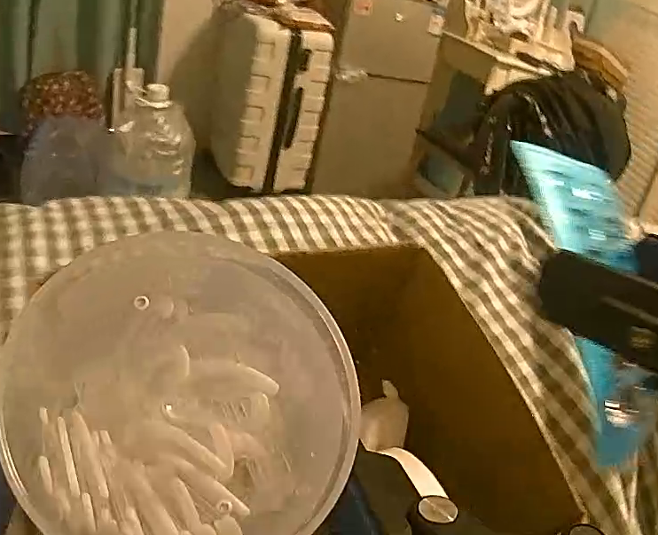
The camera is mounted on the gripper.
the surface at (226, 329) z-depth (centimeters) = 9.6
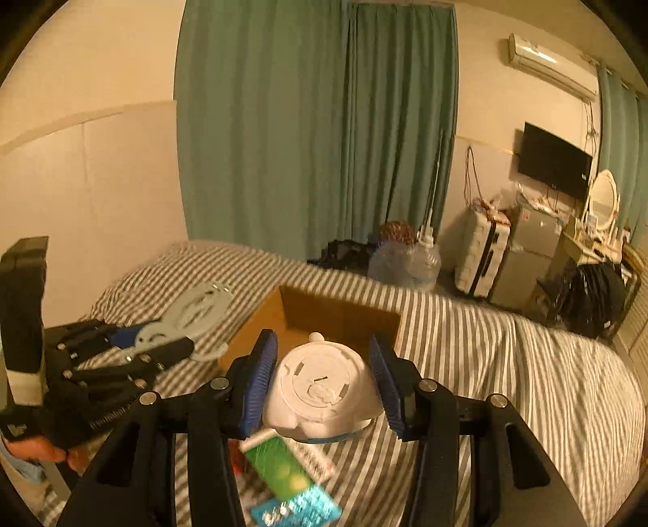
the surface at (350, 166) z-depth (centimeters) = 201.1
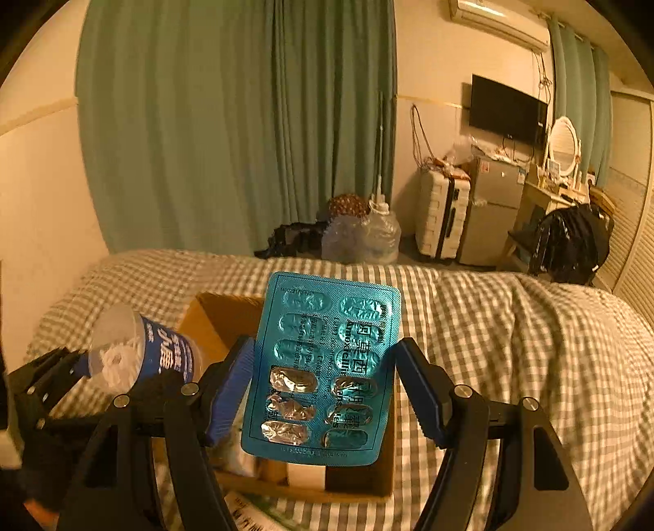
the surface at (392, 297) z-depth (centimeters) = 12.3
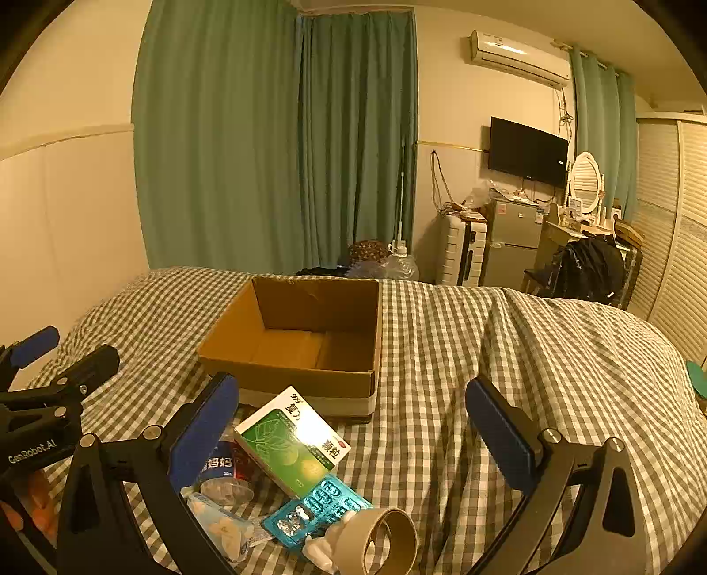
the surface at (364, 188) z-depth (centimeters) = 209.9
